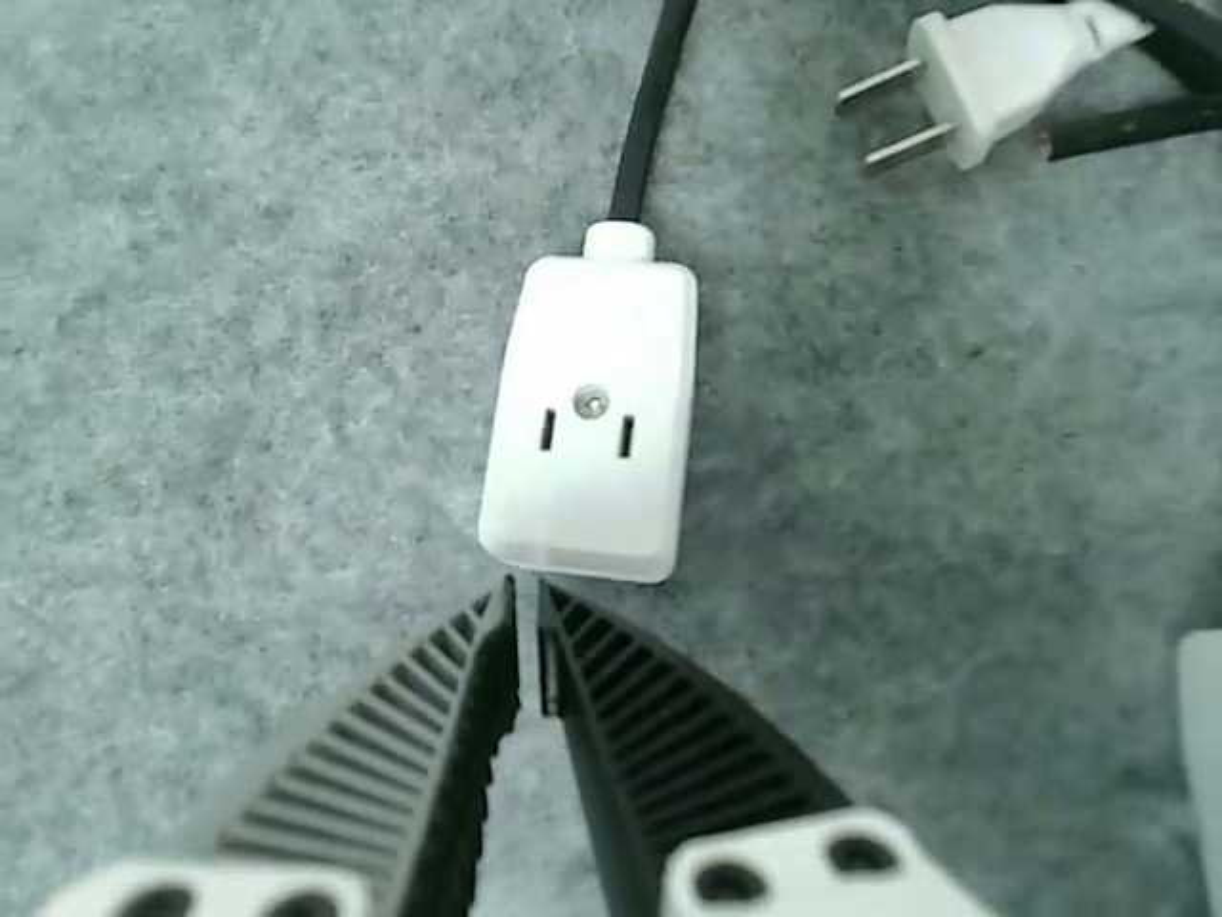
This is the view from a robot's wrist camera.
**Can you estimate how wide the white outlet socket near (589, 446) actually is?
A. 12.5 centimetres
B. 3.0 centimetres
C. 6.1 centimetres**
B.

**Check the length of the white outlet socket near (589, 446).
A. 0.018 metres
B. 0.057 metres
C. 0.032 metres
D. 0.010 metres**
B.

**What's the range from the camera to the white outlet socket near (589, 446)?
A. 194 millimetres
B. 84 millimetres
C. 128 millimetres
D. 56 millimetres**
C.

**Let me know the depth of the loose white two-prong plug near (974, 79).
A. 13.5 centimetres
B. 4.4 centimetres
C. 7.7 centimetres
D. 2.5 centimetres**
A.

